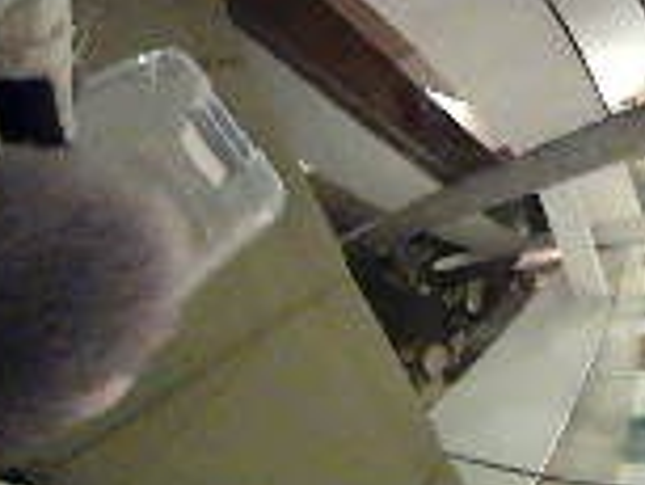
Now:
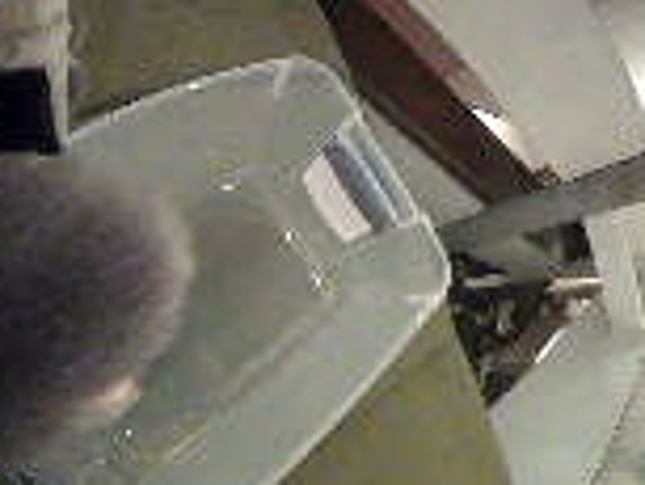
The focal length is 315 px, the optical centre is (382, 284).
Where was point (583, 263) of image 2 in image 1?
[546, 236]
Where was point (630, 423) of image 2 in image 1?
[597, 385]
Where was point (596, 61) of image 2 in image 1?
[542, 35]
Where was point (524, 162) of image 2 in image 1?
[482, 141]
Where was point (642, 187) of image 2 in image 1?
[595, 156]
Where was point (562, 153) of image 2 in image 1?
[519, 130]
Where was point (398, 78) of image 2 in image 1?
[349, 63]
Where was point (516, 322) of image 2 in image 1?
[486, 300]
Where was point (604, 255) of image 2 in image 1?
[561, 224]
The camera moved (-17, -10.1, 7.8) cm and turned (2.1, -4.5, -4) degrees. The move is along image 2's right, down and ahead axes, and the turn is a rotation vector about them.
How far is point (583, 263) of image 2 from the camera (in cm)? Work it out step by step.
Match in image 1: (546, 236)
Lens distortion: too large to triangulate
Estimated depth ≈ 588.4 cm
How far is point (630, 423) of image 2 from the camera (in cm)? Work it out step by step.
Match in image 1: (597, 385)
Lens distortion: too large to triangulate
Estimated depth ≈ 259.6 cm
